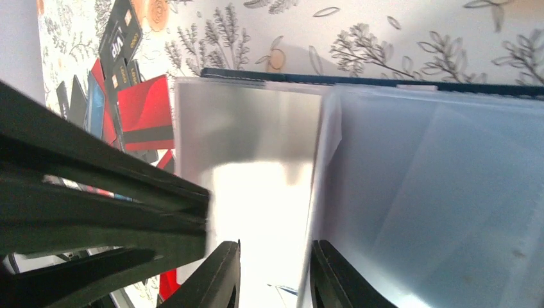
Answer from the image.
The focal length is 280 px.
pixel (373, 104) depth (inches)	4
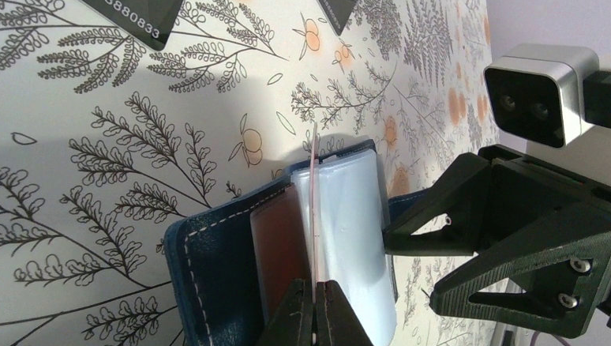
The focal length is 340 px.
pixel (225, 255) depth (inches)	4
